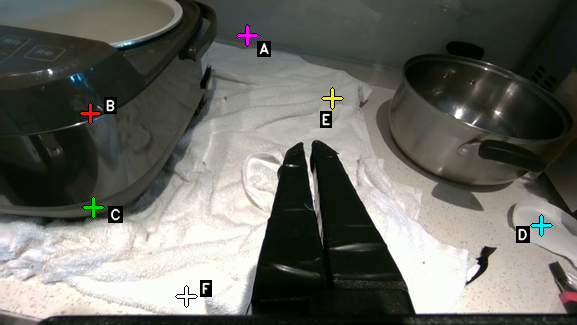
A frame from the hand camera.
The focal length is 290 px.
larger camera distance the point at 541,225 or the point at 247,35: The point at 247,35
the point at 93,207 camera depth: 10.5in
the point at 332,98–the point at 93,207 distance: 15.5in
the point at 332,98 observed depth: 20.4in
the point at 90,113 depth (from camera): 8.3in
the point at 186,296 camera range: 10.4in
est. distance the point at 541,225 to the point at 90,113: 21.0in
